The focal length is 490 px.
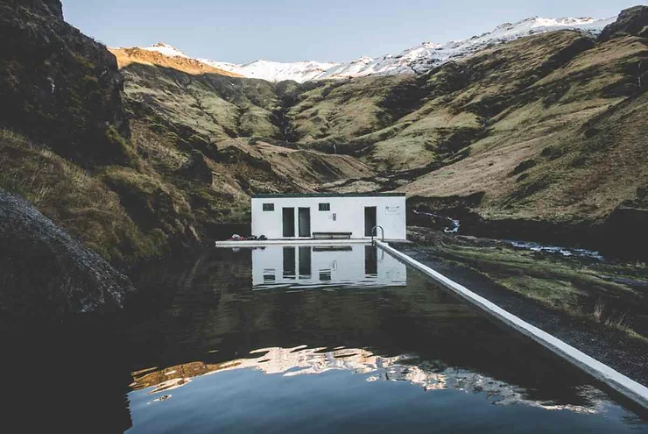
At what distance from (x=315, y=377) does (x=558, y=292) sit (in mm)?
13369

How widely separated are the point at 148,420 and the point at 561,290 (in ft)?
55.2

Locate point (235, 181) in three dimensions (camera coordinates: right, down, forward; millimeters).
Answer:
(-13019, -5259, 71562)

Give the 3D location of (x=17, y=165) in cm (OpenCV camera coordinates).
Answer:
(-1321, -223, 2109)

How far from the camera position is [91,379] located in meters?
8.34

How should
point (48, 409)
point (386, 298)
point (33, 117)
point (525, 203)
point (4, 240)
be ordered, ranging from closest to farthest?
1. point (48, 409)
2. point (4, 240)
3. point (386, 298)
4. point (33, 117)
5. point (525, 203)

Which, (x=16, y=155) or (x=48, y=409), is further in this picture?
(x=16, y=155)

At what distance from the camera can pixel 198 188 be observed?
164ft

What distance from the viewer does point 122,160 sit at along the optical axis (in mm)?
34031

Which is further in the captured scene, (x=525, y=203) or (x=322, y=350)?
(x=525, y=203)

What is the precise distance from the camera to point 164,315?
1323 cm

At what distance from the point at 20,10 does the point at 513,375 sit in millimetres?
35910

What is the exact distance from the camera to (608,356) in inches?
361

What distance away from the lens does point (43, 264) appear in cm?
1227

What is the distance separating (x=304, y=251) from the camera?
1241 inches

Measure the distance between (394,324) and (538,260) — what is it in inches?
848

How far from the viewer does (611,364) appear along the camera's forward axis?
28.6 feet

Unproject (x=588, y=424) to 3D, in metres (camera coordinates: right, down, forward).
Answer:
(3.53, 2.78, 6.54)

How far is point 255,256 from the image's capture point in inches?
1141

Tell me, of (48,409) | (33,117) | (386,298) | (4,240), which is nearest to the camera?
(48,409)

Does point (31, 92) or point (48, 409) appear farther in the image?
point (31, 92)

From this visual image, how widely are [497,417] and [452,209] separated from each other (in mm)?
60586

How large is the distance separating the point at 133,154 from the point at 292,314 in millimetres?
27081
